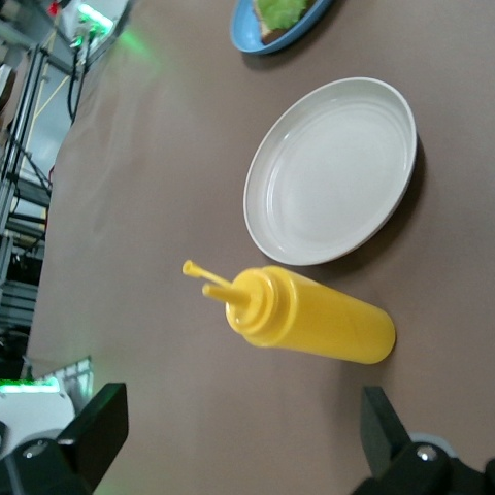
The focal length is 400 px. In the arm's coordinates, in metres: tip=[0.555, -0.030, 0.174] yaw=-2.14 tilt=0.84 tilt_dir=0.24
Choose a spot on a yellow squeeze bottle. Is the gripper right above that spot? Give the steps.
Yellow squeeze bottle: pixel (276, 306)
Where the gripper would land: (413, 406)
Error right in the picture: about -0.013 m
Error up in the picture: about 0.049 m
Picture right, in the arm's axes = (cos(yaw), sin(yaw)) = (cos(-2.14), sin(-2.14)) = (-0.539, -0.842)
Picture up, in the arm's axes = (-sin(yaw), cos(yaw)) = (0.842, -0.539)
Move = error right * picture right + error up * picture up = -0.013 * (-0.539, -0.842) + 0.049 * (0.842, -0.539) = (0.048, -0.015) m
New position = tip + move = (0.555, -0.030) + (0.048, -0.015) = (0.603, -0.045) m
Length of the move = sqrt(0.048^2 + (-0.015)^2) = 0.050 m
Lined up (within 0.02 m)? 0.050 >= 0.02, so no
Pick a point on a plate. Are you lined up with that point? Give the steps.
Plate: pixel (331, 167)
Where the gripper would land: (413, 406)
Error right in the picture: about -0.046 m
Error up in the picture: about 0.232 m
Picture right, in the arm's axes = (cos(yaw), sin(yaw)) = (cos(-2.14), sin(-2.14)) = (-0.539, -0.842)
Picture up, in the arm's axes = (-sin(yaw), cos(yaw)) = (0.842, -0.539)
Move = error right * picture right + error up * picture up = -0.046 * (-0.539, -0.842) + 0.232 * (0.842, -0.539) = (0.220, -0.086) m
New position = tip + move = (0.555, -0.030) + (0.220, -0.086) = (0.775, -0.116) m
Length of the move = sqrt(0.220^2 + (-0.086)^2) = 0.236 m
Lined up (within 0.02 m)? 0.236 >= 0.02, so no
